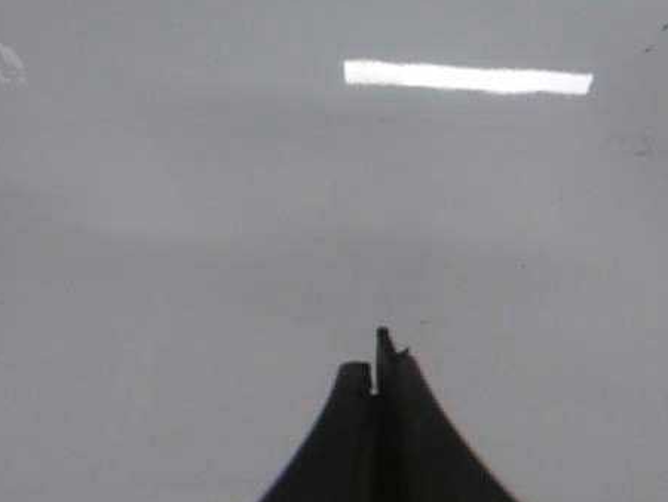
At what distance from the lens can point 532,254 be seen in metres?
0.35

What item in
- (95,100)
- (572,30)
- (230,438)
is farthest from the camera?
(230,438)

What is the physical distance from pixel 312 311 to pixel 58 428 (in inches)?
5.76

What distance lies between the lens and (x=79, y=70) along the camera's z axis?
348 mm

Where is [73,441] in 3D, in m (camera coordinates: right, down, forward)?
(-0.134, 0.098, 0.391)

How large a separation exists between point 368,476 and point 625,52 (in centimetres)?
29.5

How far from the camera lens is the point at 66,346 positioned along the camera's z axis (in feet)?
1.25

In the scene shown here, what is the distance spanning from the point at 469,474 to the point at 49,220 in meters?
0.33

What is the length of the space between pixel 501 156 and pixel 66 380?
24.5 cm

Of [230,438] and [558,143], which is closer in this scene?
[558,143]

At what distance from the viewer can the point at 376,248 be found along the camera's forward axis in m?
0.35

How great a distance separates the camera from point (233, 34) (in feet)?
1.11

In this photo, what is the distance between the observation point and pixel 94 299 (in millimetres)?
373

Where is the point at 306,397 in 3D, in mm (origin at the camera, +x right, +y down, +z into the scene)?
(-14, 73, 374)

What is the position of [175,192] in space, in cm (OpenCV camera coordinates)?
(-7.6, -2.8, 35.7)

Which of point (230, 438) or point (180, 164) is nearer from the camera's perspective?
point (180, 164)

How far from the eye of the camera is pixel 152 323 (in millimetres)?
373

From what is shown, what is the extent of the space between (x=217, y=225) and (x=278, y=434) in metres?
0.11

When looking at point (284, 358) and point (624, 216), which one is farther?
point (284, 358)

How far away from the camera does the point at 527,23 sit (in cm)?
32.6

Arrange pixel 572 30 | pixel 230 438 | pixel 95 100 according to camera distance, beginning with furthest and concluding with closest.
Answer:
pixel 230 438, pixel 95 100, pixel 572 30

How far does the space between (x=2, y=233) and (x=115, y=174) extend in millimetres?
65

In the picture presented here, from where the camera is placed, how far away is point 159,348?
375 mm
